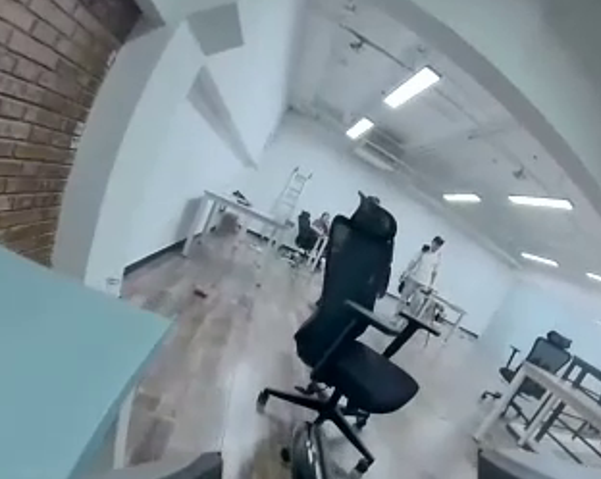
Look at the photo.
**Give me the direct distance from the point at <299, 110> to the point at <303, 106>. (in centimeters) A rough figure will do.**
11 centimeters

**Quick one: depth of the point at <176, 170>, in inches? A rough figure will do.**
101 inches

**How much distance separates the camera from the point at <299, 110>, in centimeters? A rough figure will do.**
599 centimeters

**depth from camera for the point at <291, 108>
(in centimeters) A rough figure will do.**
602 centimeters

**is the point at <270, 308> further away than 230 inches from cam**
No

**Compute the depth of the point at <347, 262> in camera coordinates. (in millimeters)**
1355 millimeters

